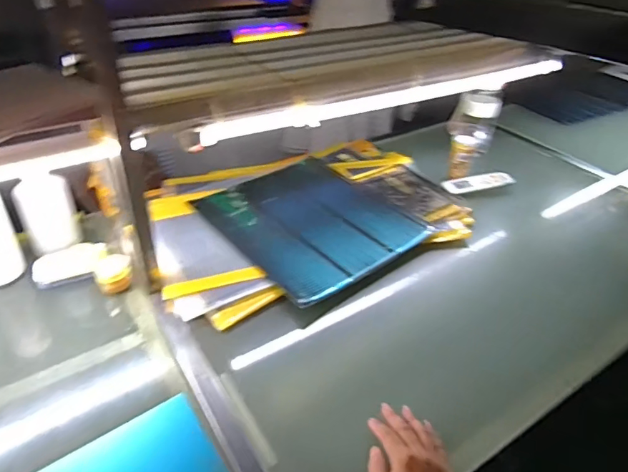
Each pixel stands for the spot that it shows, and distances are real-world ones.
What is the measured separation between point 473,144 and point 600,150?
0.947m

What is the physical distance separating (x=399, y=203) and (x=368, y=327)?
0.946 feet

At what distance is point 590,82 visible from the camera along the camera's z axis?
1.803m

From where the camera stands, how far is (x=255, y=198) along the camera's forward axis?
3.446ft

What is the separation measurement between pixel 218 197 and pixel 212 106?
1.168 ft

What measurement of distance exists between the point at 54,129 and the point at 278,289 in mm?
408

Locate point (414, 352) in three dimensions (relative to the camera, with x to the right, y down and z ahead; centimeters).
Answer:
(20.0, 22.9, 97.1)

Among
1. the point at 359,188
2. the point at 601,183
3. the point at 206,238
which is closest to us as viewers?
the point at 206,238

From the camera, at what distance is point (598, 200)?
1639 millimetres

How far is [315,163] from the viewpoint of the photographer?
118.4 cm

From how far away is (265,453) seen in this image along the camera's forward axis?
624 millimetres

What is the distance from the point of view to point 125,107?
639mm

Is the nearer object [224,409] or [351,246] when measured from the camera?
[224,409]

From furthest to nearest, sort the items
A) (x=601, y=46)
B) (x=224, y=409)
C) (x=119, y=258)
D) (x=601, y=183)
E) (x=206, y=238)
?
(x=601, y=183) > (x=601, y=46) > (x=206, y=238) > (x=119, y=258) > (x=224, y=409)

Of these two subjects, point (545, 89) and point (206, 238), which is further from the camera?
point (545, 89)

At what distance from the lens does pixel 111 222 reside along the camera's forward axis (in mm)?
959

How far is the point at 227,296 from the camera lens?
2.646ft

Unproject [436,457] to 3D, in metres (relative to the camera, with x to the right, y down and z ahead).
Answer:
(0.147, 0.264, 0.593)

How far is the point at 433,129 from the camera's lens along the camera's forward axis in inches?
51.71

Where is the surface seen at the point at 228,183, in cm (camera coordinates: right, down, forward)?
(-19.3, -11.9, 109.3)

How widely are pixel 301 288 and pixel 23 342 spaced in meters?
0.522

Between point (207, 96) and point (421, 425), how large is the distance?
0.543m
